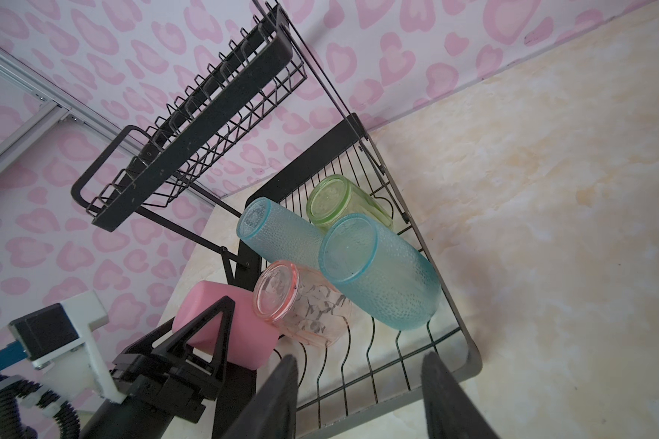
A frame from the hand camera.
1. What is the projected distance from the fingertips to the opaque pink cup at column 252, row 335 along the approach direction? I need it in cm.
roughly 14.6 cm
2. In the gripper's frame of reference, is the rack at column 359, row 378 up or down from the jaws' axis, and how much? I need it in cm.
16.4 cm down
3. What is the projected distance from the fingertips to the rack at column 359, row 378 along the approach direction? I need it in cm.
roughly 10.6 cm
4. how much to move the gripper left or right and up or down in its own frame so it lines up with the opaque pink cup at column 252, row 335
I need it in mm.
123 mm left and 151 mm down
